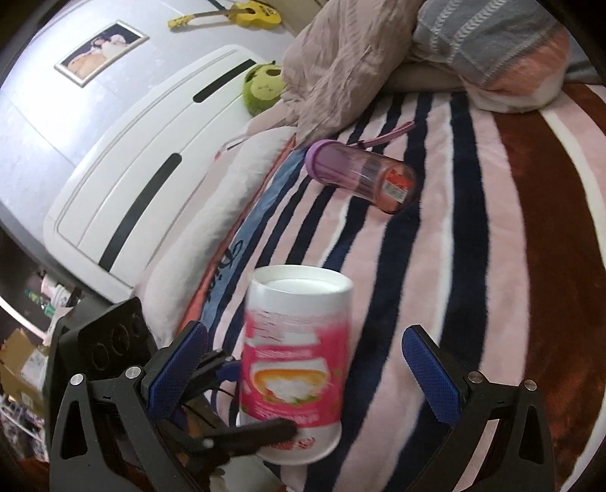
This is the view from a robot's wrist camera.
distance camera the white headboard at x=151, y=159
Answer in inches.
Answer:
27.8 inches
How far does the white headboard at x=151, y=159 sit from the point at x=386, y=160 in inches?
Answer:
34.7 inches
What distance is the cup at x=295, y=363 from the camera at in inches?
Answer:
4.4 inches
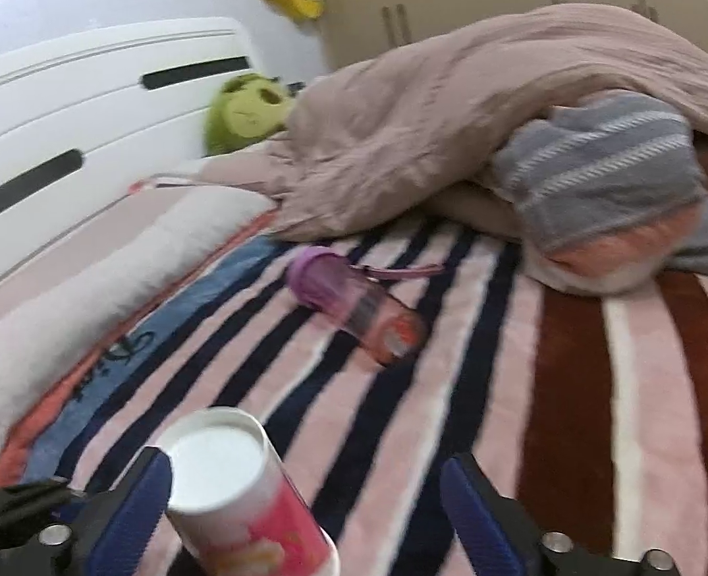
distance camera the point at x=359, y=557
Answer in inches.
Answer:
8.2 inches
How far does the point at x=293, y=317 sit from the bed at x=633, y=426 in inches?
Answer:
14.2 inches
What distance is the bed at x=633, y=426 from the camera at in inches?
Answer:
9.4 inches
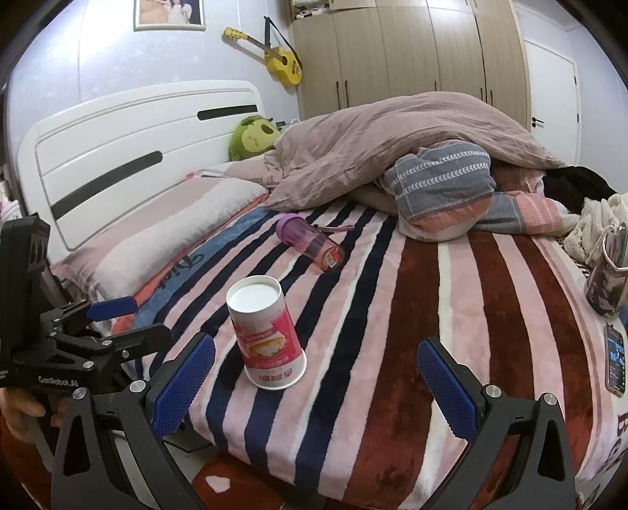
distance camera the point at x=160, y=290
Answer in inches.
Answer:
17.3 inches
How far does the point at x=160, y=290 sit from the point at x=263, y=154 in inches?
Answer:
39.7 inches
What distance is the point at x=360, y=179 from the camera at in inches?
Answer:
23.8 inches
